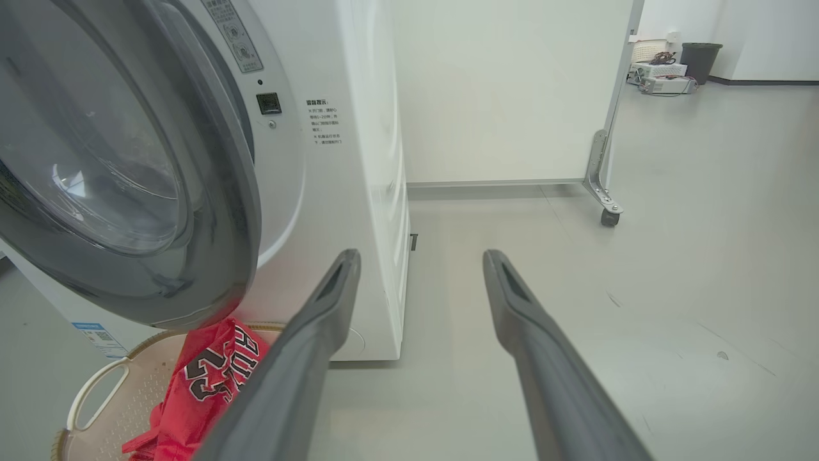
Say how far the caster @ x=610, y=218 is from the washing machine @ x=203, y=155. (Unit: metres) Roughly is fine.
approx. 0.96 m
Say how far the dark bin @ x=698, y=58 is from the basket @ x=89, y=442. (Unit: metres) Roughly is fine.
approx. 3.44 m
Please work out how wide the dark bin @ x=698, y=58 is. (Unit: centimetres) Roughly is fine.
approx. 22 cm
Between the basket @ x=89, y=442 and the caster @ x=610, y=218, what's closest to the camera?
the basket
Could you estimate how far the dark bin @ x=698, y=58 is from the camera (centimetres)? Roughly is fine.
approx. 217 cm
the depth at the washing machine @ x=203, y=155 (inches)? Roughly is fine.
approx. 9 in
